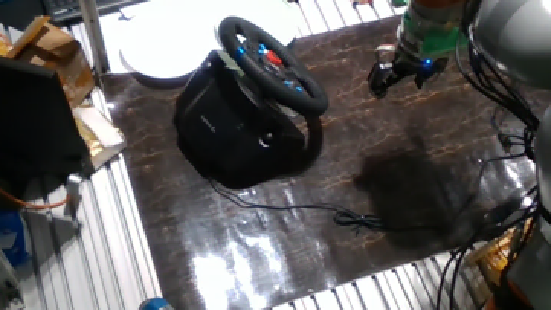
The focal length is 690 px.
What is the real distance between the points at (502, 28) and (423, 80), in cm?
47.3
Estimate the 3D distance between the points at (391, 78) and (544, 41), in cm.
46.1
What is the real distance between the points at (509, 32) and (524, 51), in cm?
3.0
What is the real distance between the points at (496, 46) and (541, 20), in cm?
6.4
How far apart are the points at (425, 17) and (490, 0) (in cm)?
21.2
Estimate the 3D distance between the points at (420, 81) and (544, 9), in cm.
51.8
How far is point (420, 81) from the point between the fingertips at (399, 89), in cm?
4.4
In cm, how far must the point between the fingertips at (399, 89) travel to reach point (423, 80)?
4.9
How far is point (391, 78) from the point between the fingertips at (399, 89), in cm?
7.7
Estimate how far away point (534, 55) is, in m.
0.831
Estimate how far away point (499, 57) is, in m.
0.869
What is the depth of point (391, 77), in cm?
127.0
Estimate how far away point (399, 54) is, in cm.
121.5
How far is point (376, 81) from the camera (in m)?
1.254
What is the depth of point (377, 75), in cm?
124.4
